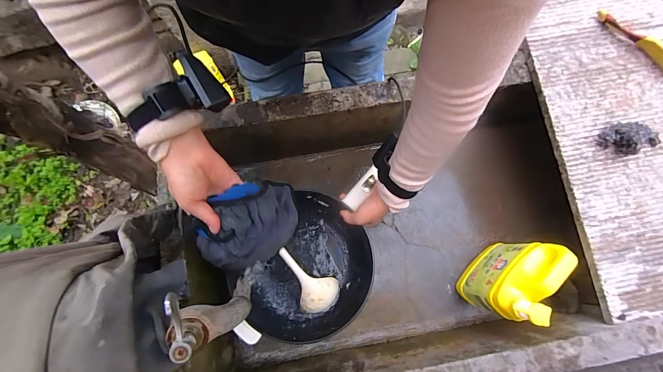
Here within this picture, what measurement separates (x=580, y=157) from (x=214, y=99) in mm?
595

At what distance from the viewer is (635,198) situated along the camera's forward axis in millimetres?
538

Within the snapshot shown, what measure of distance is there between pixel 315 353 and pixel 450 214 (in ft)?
1.43

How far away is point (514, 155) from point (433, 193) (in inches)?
9.11

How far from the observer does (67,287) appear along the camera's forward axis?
0.23 metres

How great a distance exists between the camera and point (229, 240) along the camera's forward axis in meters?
0.44

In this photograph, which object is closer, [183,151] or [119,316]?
[119,316]

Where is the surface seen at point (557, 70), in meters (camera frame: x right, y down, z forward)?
(0.411, -0.210, 0.576)

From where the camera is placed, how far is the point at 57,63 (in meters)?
1.31

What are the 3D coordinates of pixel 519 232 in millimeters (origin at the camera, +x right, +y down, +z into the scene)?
(437, 109, 736)

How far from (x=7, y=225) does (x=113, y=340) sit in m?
1.46

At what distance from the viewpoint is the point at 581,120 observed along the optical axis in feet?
1.83

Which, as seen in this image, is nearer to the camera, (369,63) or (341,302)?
(341,302)

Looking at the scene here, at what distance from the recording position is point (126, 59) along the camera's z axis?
0.33 m

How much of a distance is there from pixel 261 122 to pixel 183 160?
20.6 centimetres

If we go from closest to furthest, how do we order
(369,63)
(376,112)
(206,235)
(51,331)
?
(51,331)
(206,235)
(376,112)
(369,63)

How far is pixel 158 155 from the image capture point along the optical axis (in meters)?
0.38

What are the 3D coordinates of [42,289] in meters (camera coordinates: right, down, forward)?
(-0.209, 0.075, 0.228)

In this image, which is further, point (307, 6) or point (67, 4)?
point (67, 4)

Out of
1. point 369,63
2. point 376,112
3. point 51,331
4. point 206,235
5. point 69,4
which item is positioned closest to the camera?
point 51,331

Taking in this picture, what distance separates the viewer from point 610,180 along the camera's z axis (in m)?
0.54

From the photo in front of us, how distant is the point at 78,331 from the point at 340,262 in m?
0.49

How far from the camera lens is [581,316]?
1.896ft
